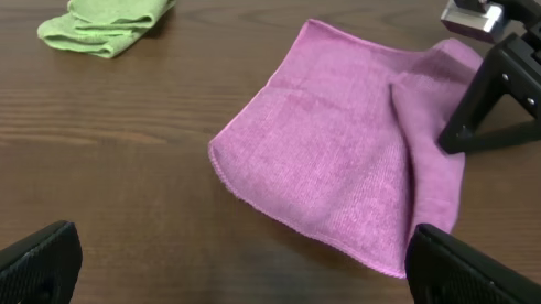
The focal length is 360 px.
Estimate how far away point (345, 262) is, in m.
0.247
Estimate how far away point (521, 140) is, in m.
0.240
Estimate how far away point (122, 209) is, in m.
0.271
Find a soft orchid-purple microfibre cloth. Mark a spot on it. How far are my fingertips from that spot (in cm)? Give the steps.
Where the fingertips would meet: pixel (237, 241), depth ≈ 9.5 cm
Soft orchid-purple microfibre cloth: pixel (327, 154), depth ≈ 32.1 cm
Forward = object depth - fingertip depth = 32.1 - 9.5 = 22.6 cm
Right of the fingertips ≈ 7.9 cm
Down from the fingertips ≈ 0.2 cm
Distance = √(forward² + right² + down²) = √(22.6² + 7.9² + 0.2²) = 23.9 cm
